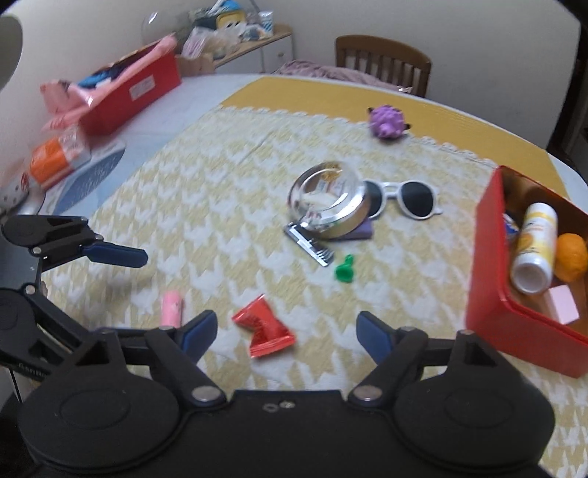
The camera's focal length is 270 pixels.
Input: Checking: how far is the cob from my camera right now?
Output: I can't tell, because I don't see any cob.
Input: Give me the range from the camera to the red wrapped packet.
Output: roughly 18.9 cm
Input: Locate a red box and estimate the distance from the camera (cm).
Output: (x=493, y=294), 15.5 cm
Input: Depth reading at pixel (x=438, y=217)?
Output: roughly 26.5 cm
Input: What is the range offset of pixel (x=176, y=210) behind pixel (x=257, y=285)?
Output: roughly 6.5 cm
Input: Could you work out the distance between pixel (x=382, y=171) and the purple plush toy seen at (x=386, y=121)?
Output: roughly 8.2 cm
